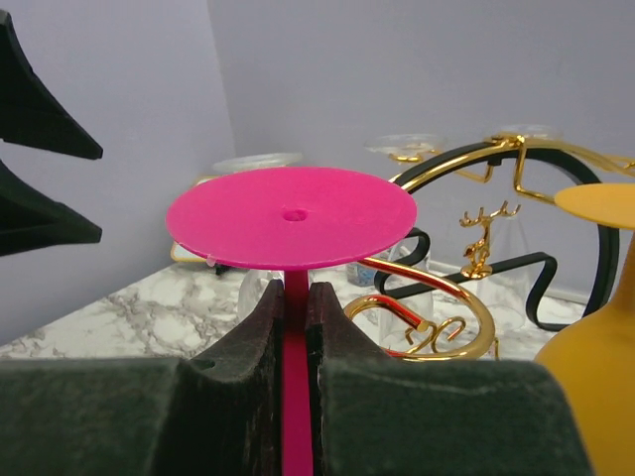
### Of the spot at 131,153 and the spot at 317,180, which one is farther from the camera?
[a] the spot at 131,153
[b] the spot at 317,180
a

### Of the spot at 180,115 and the spot at 535,236, which one is farther from the camera?
[a] the spot at 180,115
[b] the spot at 535,236
a

### Of the spot at 217,184 and the spot at 29,195, which one is farther from the camera?
[a] the spot at 29,195
[b] the spot at 217,184
a

### Depth to the spot at 283,83, please.
[a] 1.699 m
[b] 0.363 m
[c] 3.677 m
[d] 0.785 m
d

### What is the distance between the spot at 217,184 and the spot at 180,115, measured point to point?
[a] 0.751 m
[b] 1.415 m
[c] 0.399 m
a

